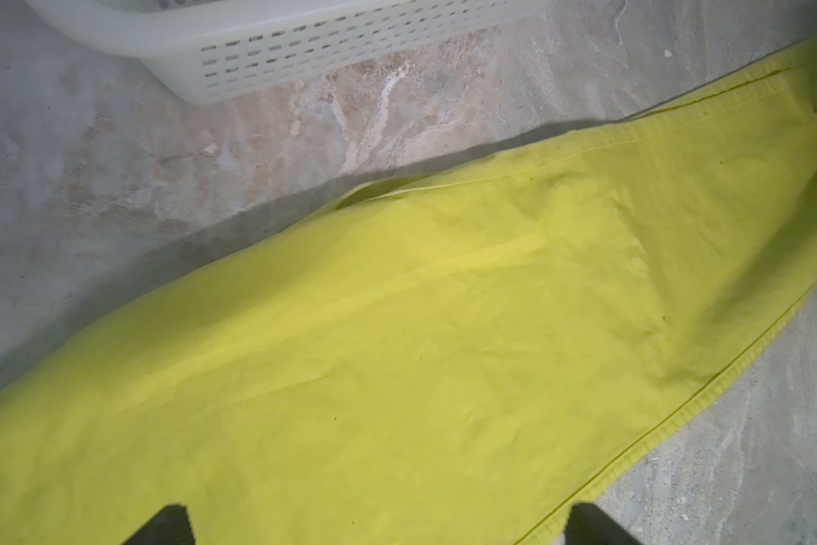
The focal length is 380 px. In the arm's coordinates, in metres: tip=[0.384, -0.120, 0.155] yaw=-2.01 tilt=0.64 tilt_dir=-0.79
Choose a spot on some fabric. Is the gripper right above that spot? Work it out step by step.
Fabric: at (379, 392)
Where the gripper would land: (320, 419)
Gap right in the picture: about 0.036 m
Gap up in the picture: about 0.013 m
Picture right, in the arm's axes = (cos(yaw), sin(yaw)) = (cos(-2.01), sin(-2.01)) = (-0.425, -0.905)
Picture up, in the arm's axes = (-sin(yaw), cos(yaw)) = (0.905, -0.425)
Move = gap right * picture right + gap up * picture up = 0.036 * (-0.425, -0.905) + 0.013 * (0.905, -0.425) = (-0.004, -0.038) m
New position = tip + move = (0.384, -0.120) + (-0.004, -0.038) = (0.380, -0.158) m
Length of the move = sqrt((-0.004)^2 + (-0.038)^2) = 0.038 m
Lined up (within 0.02 m)? 0.038 >= 0.02, so no
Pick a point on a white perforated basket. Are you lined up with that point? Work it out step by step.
White perforated basket: at (235, 23)
Where the gripper would land: (320, 419)
Gap right in the picture: about -0.045 m
Gap up in the picture: about 0.152 m
Picture right, in the arm's axes = (cos(yaw), sin(yaw)) = (cos(-2.01), sin(-2.01)) = (-0.425, -0.905)
Picture up, in the arm's axes = (-sin(yaw), cos(yaw)) = (0.905, -0.425)
Move = gap right * picture right + gap up * picture up = -0.045 * (-0.425, -0.905) + 0.152 * (0.905, -0.425) = (0.157, -0.024) m
New position = tip + move = (0.384, -0.120) + (0.157, -0.024) = (0.541, -0.144) m
Length of the move = sqrt(0.157^2 + (-0.024)^2) = 0.159 m
Lined up (within 0.02 m)? 0.159 >= 0.02, so no
